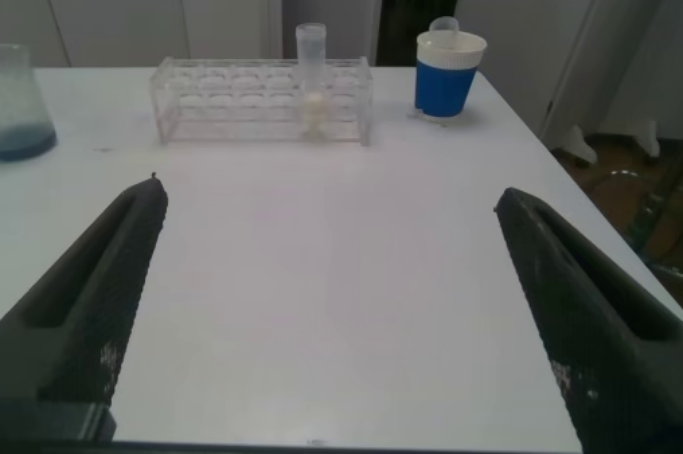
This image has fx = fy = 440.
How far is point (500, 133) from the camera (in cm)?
50.9
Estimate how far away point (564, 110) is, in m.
1.59
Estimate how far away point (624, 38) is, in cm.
155.4
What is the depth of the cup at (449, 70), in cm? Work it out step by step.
Physical size ≈ 6.8 cm
Edge pixels: (416, 59), (472, 79)
Apparent size = √((472 - 416)² + (79 - 59)²) = 59 px
Depth = focal length · physical size / apparent size = 440 · 6.8 / 59 = 50.7 cm
